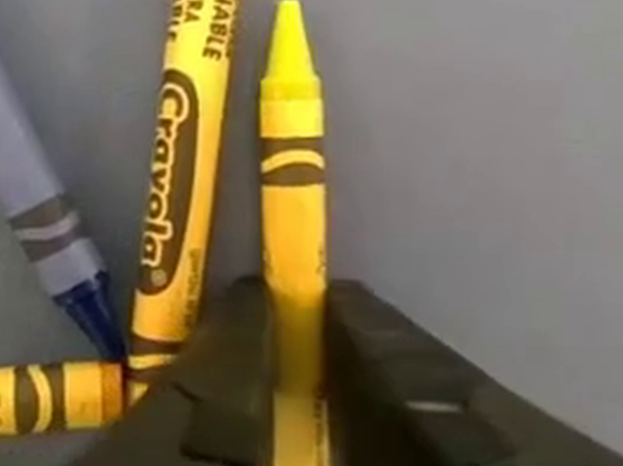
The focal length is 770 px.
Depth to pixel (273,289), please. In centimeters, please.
10.1 centimeters.
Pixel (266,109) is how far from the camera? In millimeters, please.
101 millimeters.
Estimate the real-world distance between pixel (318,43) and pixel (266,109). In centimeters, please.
1.3 centimeters.
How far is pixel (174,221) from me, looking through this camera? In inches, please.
3.8 inches.
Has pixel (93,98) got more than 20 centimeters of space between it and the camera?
No.
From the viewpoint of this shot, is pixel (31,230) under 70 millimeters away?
No.
